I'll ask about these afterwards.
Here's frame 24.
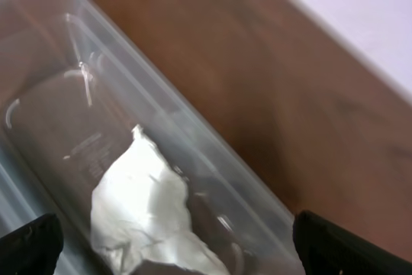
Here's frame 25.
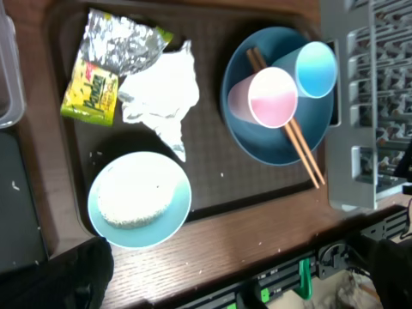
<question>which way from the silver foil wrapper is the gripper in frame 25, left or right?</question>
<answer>right</answer>
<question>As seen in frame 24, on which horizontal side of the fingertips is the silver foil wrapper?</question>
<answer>left</answer>
